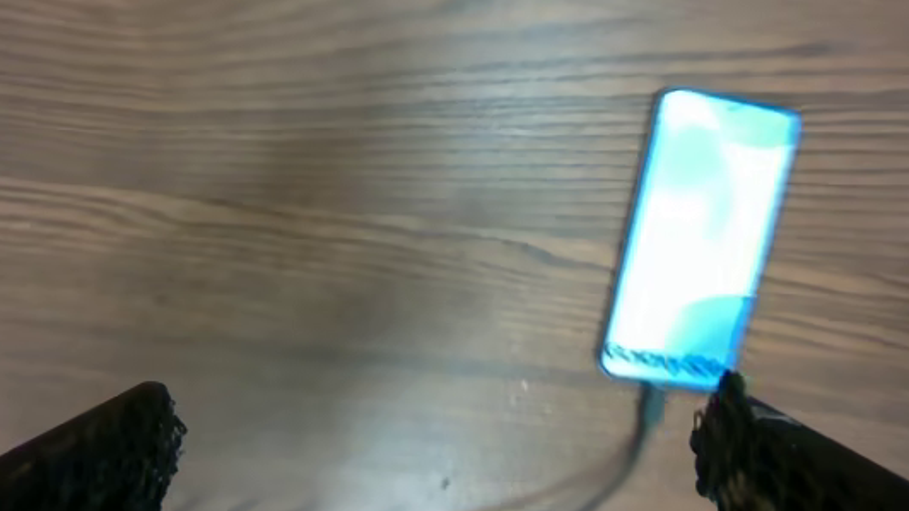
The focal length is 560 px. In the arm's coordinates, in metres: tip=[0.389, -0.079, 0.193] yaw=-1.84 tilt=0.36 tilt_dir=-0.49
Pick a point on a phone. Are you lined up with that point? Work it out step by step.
Phone: pixel (725, 139)
Where the gripper would land: (413, 243)
Gap right in the image ≈ 0.162 m
Gap up in the image ≈ 0.056 m
Image right, in the arm's axes = (cos(yaw), sin(yaw)) = (cos(-1.84), sin(-1.84)) = (-0.266, -0.964)
Image up, in the arm's axes = (-sin(yaw), cos(yaw)) = (0.964, -0.266)
Move = gap right × image right + gap up × image up = 0.162 × (-0.266, -0.964) + 0.056 × (0.964, -0.266) = (0.011, -0.171) m
New position = tip + move = (0.389, -0.079) + (0.011, -0.171) = (0.400, -0.250) m
Distance to move = √(0.011² + (-0.171)²) = 0.171 m
Lined up (within 0.02 m)? 0.171 ≥ 0.02, so no
